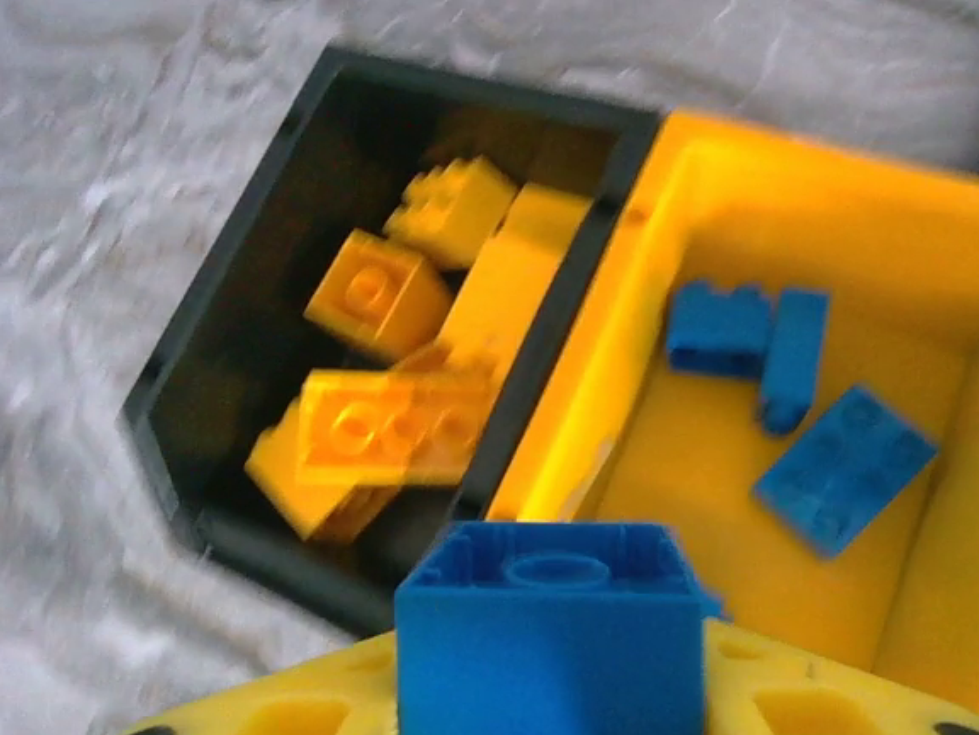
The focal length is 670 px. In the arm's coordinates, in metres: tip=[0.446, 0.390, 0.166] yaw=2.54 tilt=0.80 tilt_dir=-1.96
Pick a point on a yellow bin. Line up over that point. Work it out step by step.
Yellow bin: pixel (952, 252)
Going straight down, the gripper lands at: (553, 655)
Gap right in the image ≈ 0.095 m
Gap up in the image ≈ 0.098 m
Image right, in the arm's axes = (cos(yaw), sin(yaw)) = (cos(2.54), sin(2.54)) = (-0.824, 0.566)
Image up, in the arm's axes = (-sin(yaw), cos(yaw)) = (-0.566, -0.824)
Move = gap right × image right + gap up × image up = 0.095 × (-0.824, 0.566) + 0.098 × (-0.566, -0.824) = (-0.134, -0.027) m
New position = tip + move = (0.446, 0.390) + (-0.134, -0.027) = (0.312, 0.363) m
Length of the move = √((-0.134)² + (-0.027)²) = 0.137 m
Lined up before the move (within 0.02 m)? 0.137 ≥ 0.02, so no
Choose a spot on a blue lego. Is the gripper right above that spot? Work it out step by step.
Blue lego: pixel (551, 710)
Going straight down, the gripper lands at: (553, 655)
Gap right in the image ≈ 0.006 m
Gap up in the image ≈ -0.004 m
Image right, in the arm's axes = (cos(yaw), sin(yaw)) = (cos(2.54), sin(2.54)) = (-0.824, 0.566)
Image up, in the arm's axes = (-sin(yaw), cos(yaw)) = (-0.566, -0.824)
Move = gap right × image right + gap up × image up = 0.006 × (-0.824, 0.566) + (-0.004) × (-0.566, -0.824) = (-0.003, 0.007) m
New position = tip + move = (0.446, 0.390) + (-0.003, 0.007) = (0.443, 0.397) m
Length of the move = √((-0.003)² + 0.007²) = 0.008 m
Lined up (within 0.02 m)? 0.008 < 0.02, so yes
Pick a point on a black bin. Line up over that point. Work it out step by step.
Black bin: pixel (189, 363)
Going straight down, the gripper lands at: (553, 655)
Gap right in the image ≈ -0.128 m
Gap up in the image ≈ 0.084 m
Image right, in the arm's axes = (cos(yaw), sin(yaw)) = (cos(2.54), sin(2.54)) = (-0.824, 0.566)
Image up, in the arm's axes = (-sin(yaw), cos(yaw)) = (-0.566, -0.824)
Move = gap right × image right + gap up × image up = -0.128 × (-0.824, 0.566) + 0.084 × (-0.566, -0.824) = (0.058, -0.142) m
New position = tip + move = (0.446, 0.390) + (0.058, -0.142) = (0.504, 0.248) m
Length of the move = √(0.058² + (-0.142)²) = 0.153 m
Lined up before the move (within 0.02 m)? 0.153 ≥ 0.02, so no
